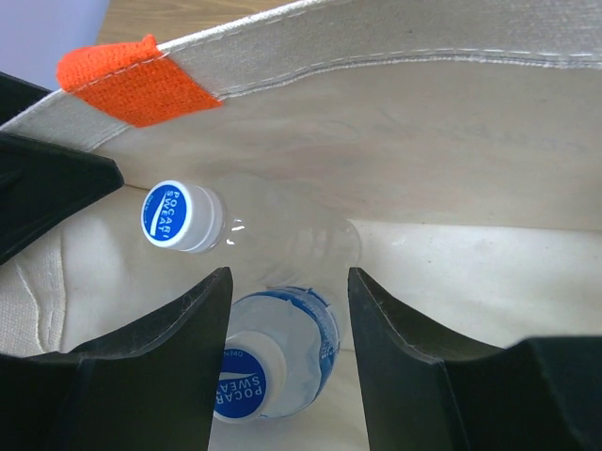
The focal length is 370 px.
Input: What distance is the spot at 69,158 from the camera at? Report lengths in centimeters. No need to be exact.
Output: 14
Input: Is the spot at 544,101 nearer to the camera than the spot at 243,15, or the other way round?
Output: spot at 544,101
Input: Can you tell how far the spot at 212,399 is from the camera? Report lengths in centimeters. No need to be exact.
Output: 12
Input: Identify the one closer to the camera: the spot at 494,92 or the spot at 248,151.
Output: spot at 494,92
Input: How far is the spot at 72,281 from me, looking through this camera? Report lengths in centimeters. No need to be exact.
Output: 16
